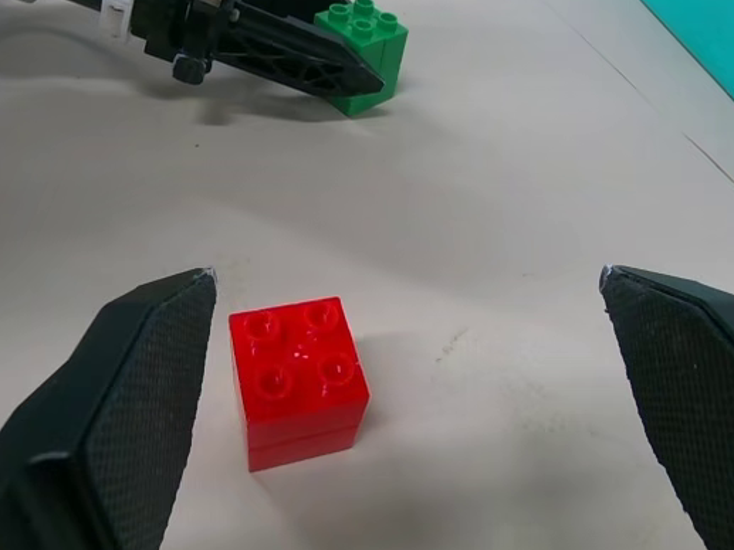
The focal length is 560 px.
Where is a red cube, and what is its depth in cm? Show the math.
Location: (304, 394)
Edges: (240, 392), (362, 372)
Apparent size = sqrt((362 - 240)^2 + (392 - 372)^2) = 124 px
Actual size: about 3.0 cm
Distance from the camera = focal length * actual size / apparent size = 560 * 3.0 / 124 = 13.5 cm
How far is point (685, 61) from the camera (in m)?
0.340
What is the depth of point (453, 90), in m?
0.278
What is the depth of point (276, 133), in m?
0.240
